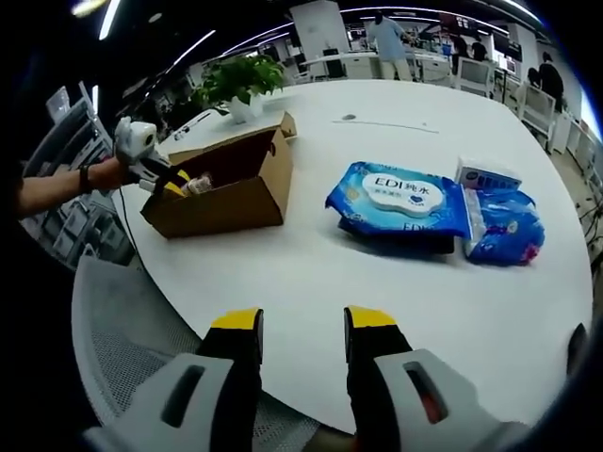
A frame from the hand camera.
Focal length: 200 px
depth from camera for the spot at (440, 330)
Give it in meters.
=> 0.147 meters.
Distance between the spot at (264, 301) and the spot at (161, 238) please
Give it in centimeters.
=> 32.3 centimeters.
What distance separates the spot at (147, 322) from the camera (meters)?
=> 0.220 meters.
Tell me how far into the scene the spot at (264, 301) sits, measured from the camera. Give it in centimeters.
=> 22.8 centimeters.
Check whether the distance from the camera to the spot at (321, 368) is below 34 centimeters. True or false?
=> True.
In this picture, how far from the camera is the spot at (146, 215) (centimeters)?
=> 31.0 centimeters.
